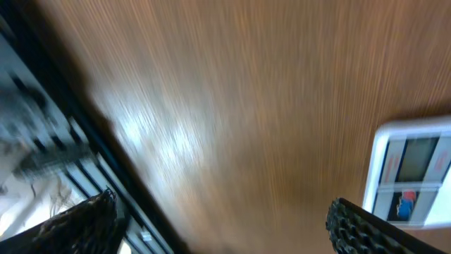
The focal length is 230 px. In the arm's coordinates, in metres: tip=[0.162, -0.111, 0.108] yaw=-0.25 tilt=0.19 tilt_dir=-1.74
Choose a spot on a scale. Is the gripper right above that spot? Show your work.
Scale: pixel (407, 190)
Going straight down, the gripper lands at: (223, 80)
Error right in the picture ≈ 0.196 m
Error up in the picture ≈ -0.113 m
Picture right, in the arm's axes = (cos(yaw), sin(yaw)) = (cos(-0.25), sin(-0.25)) = (0.969, -0.247)
Picture up, in the arm's axes = (-sin(yaw), cos(yaw)) = (0.247, 0.969)
Move = error right × picture right + error up × picture up = 0.196 × (0.969, -0.247) + (-0.113) × (0.247, 0.969) = (0.162, -0.158) m
Goal = tip + move = (0.162, -0.111) + (0.162, -0.158) = (0.324, -0.269) m
Distance to move = √(0.162² + (-0.158)²) = 0.226 m
Lined up (within 0.02 m)? 0.226 ≥ 0.02, so no
